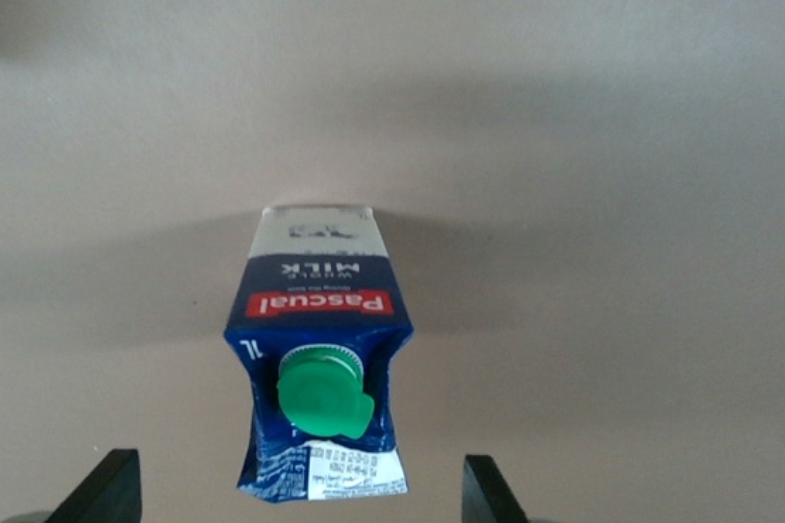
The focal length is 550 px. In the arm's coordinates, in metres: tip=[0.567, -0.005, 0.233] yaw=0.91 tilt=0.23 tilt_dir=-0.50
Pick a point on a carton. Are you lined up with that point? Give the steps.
Carton: at (320, 371)
Spot straight below the gripper: (304, 421)
Offset right in the picture: about 0.006 m
Offset up in the picture: about 0.020 m
Picture right, in the arm's axes = (cos(yaw), sin(yaw)) = (cos(0.91), sin(0.91)) = (0.614, 0.790)
Picture up, in the arm's axes = (-sin(yaw), cos(yaw)) = (-0.790, 0.614)
Move = offset right * picture right + offset up * picture up = 0.006 * (0.614, 0.790) + 0.020 * (-0.790, 0.614) = (-0.012, 0.017) m
New position = tip + move = (0.567, -0.005) + (-0.012, 0.017) = (0.555, 0.012) m
Distance to move = sqrt((-0.012)^2 + 0.017^2) = 0.021 m
Lined up (within 0.02 m)? 0.021 >= 0.02, so no
